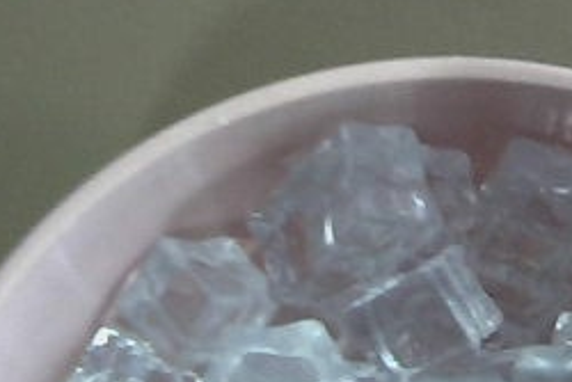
A gripper closing on the ice cube at (x=195, y=291) needs an opening of about 3 centimeters.
The distance between the lens and the ice cube at (x=195, y=291) is 22 centimeters.
